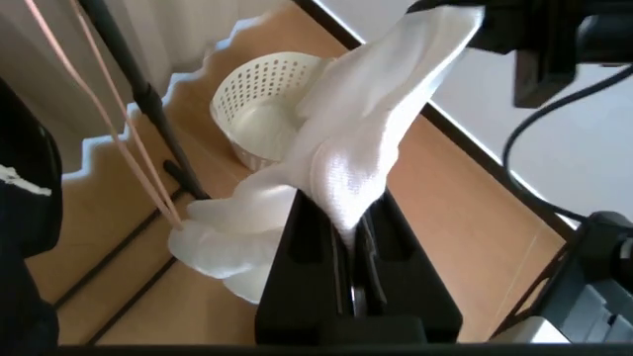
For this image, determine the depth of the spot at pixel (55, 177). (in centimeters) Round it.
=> 55 centimeters
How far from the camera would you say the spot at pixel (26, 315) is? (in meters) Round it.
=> 0.47 meters
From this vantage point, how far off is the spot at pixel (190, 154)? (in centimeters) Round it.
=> 126 centimeters
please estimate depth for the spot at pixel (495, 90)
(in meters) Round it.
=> 1.23 meters
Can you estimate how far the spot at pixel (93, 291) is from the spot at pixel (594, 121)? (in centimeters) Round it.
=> 176 centimeters
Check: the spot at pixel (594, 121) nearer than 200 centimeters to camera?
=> Yes
